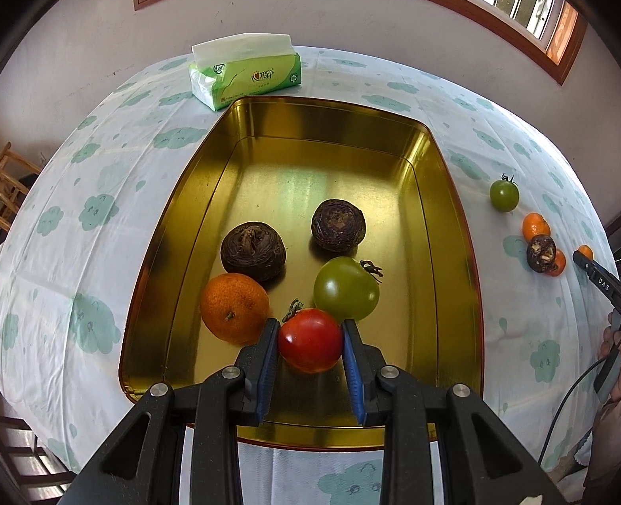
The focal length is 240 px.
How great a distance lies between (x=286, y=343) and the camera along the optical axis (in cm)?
10.2

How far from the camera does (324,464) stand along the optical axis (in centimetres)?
10.3

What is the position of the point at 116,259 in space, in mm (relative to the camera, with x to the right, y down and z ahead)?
(-158, 3, 152)

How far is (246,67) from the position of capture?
8.88 inches

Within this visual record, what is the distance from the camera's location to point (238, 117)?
0.189 m

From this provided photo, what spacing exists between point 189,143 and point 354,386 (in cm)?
26.1

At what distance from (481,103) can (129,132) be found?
696 millimetres

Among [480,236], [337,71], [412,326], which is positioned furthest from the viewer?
[337,71]

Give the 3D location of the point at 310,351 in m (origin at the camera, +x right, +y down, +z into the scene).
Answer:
(0.000, 0.043, 0.099)

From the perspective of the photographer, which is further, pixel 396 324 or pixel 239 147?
pixel 239 147

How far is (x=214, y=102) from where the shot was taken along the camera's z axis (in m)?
0.238

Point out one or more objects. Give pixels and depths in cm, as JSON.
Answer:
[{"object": "green tissue pack", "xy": [244, 74], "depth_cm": 23.0}, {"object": "green tomato", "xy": [346, 290], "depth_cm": 12.4}, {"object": "gold tin tray", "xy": [443, 232], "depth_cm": 15.6}, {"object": "red tomato", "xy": [310, 340], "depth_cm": 10.0}]

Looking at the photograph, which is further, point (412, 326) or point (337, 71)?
point (337, 71)

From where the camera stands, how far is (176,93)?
0.936 ft

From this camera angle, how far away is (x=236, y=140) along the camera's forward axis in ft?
0.674

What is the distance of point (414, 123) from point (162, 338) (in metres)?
0.251

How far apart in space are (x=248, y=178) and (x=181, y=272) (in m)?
0.098

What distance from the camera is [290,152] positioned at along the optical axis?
213mm
